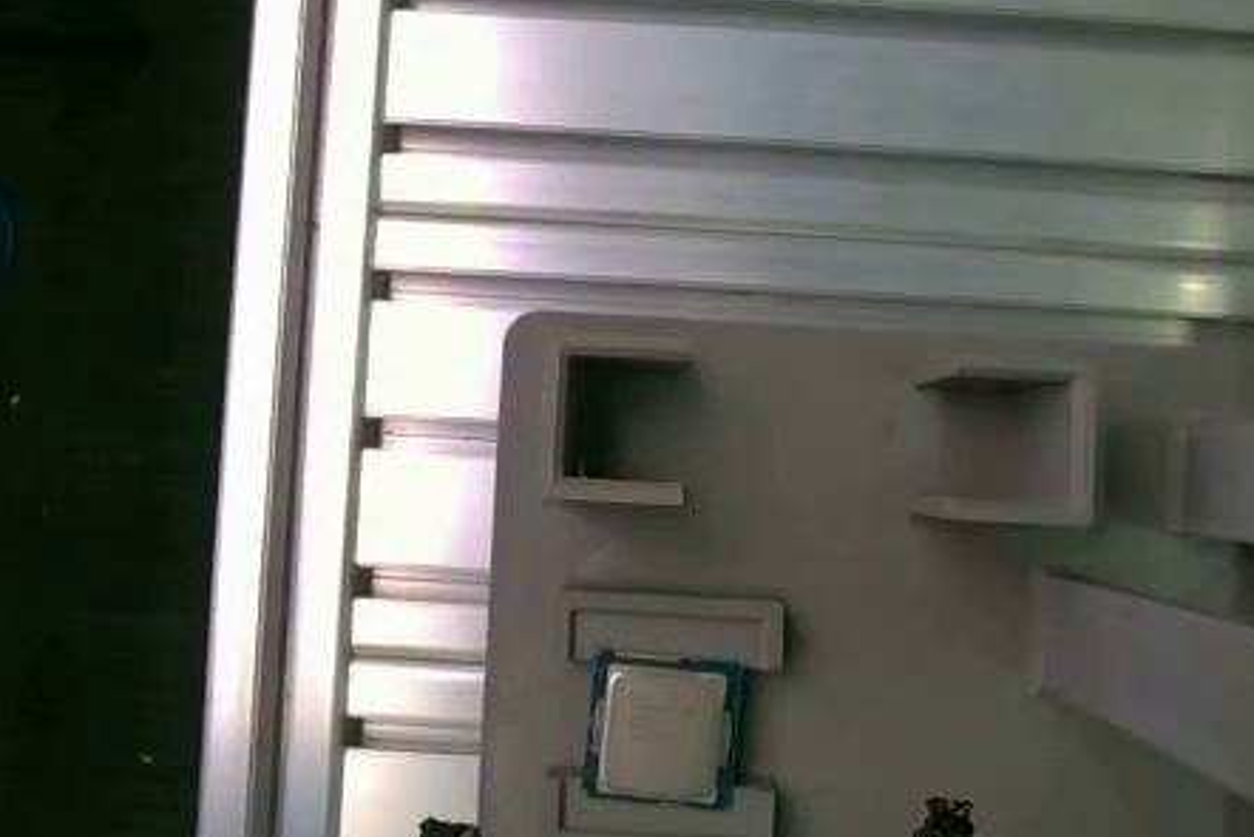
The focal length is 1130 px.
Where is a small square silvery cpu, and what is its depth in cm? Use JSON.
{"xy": [662, 713], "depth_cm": 27.8}
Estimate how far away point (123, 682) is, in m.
1.151
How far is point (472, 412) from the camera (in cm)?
30.2
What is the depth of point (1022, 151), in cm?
30.5
